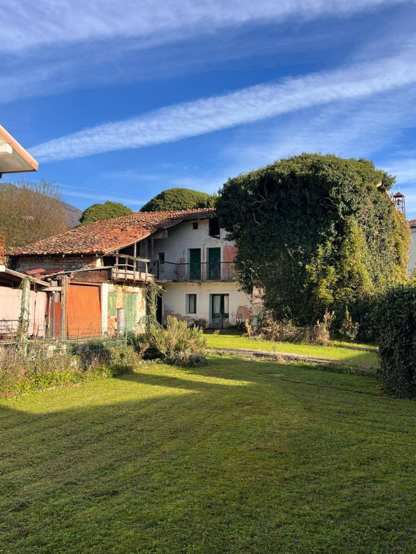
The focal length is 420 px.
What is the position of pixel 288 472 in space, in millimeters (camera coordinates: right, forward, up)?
(862, 4516, -2083)

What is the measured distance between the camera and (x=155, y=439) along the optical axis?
564cm

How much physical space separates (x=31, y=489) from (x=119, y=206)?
3675 centimetres

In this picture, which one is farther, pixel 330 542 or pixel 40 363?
pixel 40 363

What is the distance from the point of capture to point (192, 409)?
7234 mm

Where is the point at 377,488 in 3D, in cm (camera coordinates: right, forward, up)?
(164, 411, -205)

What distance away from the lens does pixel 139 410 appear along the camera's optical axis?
282 inches

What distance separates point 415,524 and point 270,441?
7.49 feet

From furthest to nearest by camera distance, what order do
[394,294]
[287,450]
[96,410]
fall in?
1. [394,294]
2. [96,410]
3. [287,450]

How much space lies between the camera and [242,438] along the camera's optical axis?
5.66 meters

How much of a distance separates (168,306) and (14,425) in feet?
65.6

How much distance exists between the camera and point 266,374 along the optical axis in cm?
1087

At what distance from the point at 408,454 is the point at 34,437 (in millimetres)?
4851

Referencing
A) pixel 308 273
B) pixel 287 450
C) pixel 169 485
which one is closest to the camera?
pixel 169 485

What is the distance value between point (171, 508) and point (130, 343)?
9169mm

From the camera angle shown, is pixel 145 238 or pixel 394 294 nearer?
pixel 394 294

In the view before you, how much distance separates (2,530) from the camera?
3398 millimetres

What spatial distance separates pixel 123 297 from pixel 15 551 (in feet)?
62.2

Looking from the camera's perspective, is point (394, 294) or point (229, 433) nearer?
point (229, 433)

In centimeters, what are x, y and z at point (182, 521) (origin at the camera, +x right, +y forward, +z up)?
(-21, 349, -201)

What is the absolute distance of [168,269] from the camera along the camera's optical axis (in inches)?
1049

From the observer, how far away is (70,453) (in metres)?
5.16

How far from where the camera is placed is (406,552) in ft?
9.95
